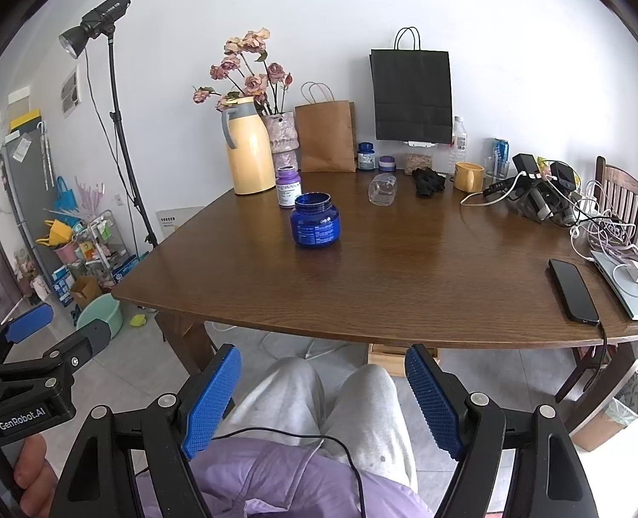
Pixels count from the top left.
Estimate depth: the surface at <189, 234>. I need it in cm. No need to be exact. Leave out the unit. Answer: 58
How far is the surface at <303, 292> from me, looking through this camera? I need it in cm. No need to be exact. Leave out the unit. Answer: 36
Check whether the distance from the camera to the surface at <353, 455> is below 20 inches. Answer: Yes.
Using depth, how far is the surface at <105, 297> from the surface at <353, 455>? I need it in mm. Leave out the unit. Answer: 1882
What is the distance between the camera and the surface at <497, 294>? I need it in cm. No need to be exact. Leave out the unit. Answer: 31
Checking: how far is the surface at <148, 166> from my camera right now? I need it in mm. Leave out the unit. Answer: 1174
